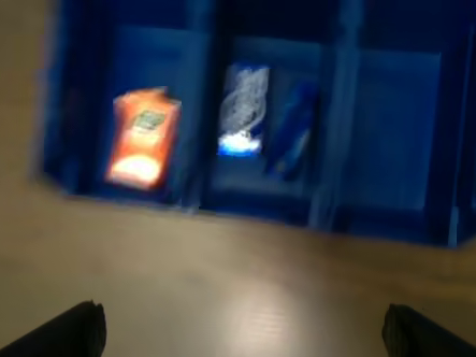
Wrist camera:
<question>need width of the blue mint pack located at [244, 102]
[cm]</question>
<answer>Somewhere near 3.6 cm.</answer>
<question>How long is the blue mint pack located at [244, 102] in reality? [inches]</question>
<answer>I'd put the blue mint pack located at [244, 102] at 2.9 in.</answer>
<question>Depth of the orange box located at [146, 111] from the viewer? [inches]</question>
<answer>Somewhere near 10.2 in.</answer>
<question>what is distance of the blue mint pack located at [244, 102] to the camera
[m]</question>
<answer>0.279 m or so.</answer>
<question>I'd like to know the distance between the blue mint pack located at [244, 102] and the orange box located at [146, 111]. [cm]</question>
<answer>Roughly 7.5 cm.</answer>
